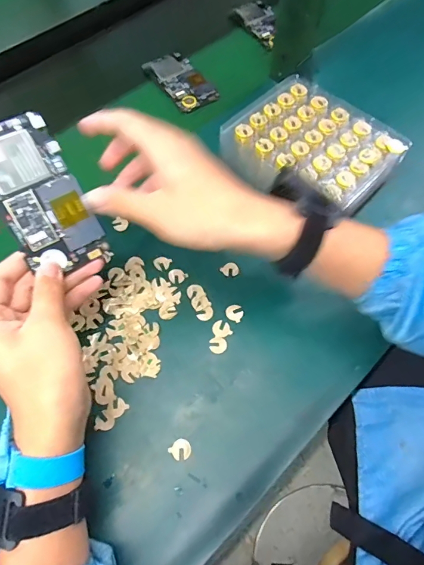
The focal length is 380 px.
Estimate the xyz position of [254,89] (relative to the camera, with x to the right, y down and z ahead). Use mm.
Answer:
(83, -378, 755)

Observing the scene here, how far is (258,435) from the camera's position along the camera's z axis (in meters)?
0.353

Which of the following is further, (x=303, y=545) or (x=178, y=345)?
(x=303, y=545)

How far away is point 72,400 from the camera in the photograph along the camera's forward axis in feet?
0.902

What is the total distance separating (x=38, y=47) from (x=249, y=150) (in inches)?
29.73

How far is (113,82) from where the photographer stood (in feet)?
3.265

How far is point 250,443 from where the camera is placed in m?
0.350

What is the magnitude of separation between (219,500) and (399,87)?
25.09 inches

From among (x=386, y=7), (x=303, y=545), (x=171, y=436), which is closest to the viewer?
(x=171, y=436)

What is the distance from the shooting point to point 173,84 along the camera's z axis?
0.576 m

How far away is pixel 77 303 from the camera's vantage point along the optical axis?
337 mm

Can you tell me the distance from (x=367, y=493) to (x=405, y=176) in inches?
16.17

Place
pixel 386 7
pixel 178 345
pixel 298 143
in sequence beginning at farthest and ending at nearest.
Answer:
1. pixel 386 7
2. pixel 298 143
3. pixel 178 345

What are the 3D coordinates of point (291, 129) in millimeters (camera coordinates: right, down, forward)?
(93, -179, 450)

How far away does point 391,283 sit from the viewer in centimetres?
28.7

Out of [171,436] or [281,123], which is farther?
[281,123]

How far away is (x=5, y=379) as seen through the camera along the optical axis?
0.266m

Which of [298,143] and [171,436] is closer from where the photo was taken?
[171,436]

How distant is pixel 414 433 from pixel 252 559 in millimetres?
647

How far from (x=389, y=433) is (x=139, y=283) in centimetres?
37.4

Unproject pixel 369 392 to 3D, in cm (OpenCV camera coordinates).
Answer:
(21.7, 15.2, 52.9)

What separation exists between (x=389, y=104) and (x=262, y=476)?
1.884 ft

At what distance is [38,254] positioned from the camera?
0.318 metres
